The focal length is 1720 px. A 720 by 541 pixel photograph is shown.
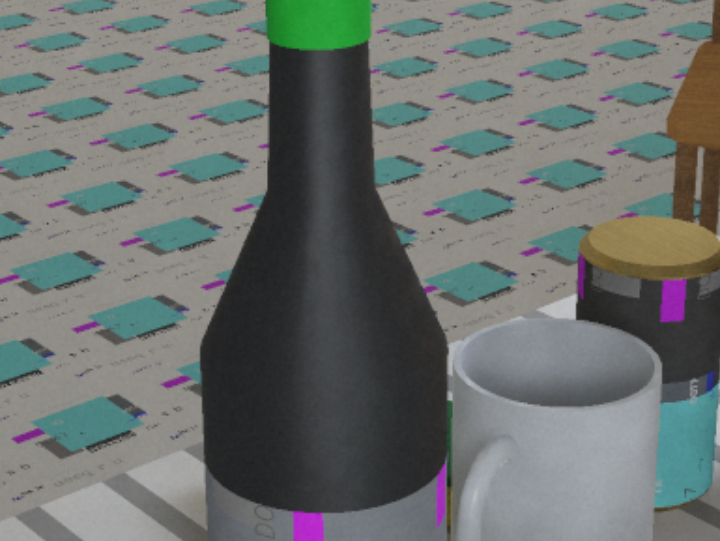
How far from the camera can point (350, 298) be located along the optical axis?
49.3 cm

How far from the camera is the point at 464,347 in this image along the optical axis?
2.370 ft

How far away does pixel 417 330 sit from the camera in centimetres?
50.7

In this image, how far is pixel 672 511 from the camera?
791 mm

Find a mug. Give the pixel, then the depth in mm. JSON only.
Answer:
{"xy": [554, 470], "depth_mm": 681}

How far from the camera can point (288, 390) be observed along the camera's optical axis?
49.3 cm

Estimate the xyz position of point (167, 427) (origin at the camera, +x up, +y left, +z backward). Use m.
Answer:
(-0.219, 0.269, -2.407)

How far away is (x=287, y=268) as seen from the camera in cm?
49.4

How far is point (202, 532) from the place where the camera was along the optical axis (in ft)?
2.55

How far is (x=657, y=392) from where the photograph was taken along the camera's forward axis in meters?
0.69

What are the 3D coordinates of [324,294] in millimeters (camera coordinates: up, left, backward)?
(-7, 10, -492)

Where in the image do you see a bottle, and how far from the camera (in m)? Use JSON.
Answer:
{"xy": [324, 418], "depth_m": 0.494}
